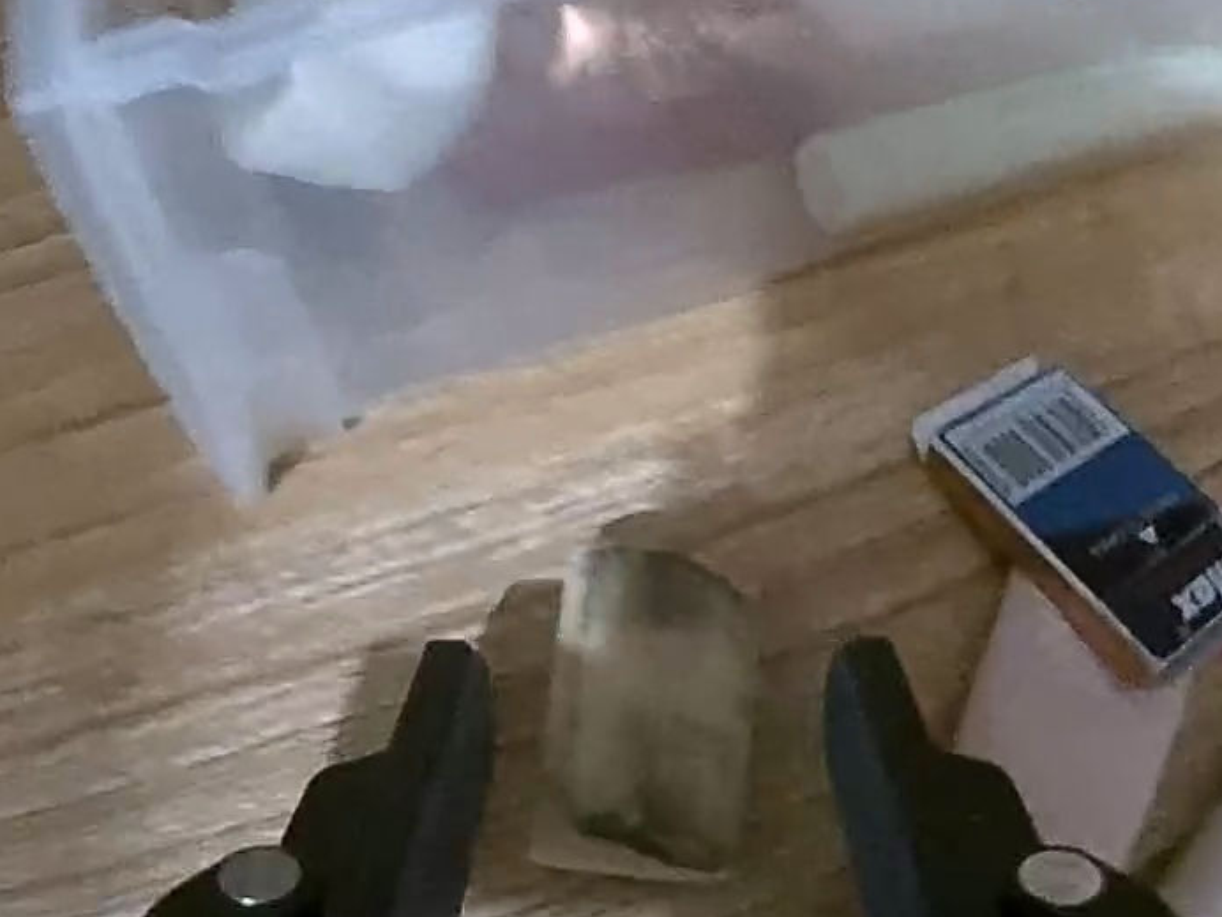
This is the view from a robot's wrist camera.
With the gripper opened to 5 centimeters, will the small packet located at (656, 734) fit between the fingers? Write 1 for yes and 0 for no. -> 1
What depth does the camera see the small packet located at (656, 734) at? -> 12.0 centimeters
